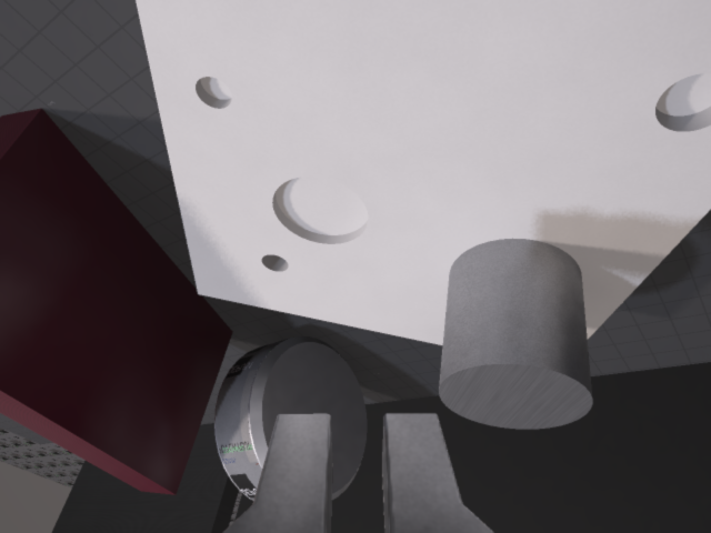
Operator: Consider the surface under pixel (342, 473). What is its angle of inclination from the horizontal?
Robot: 90°
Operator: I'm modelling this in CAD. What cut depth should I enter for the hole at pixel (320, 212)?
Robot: 4 mm
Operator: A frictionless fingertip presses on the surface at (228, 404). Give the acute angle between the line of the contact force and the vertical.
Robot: 78°
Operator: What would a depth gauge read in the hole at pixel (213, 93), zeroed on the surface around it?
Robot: 4 mm
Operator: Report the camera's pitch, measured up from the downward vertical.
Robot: 54°
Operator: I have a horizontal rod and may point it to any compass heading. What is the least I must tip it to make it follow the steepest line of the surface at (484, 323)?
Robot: 90°
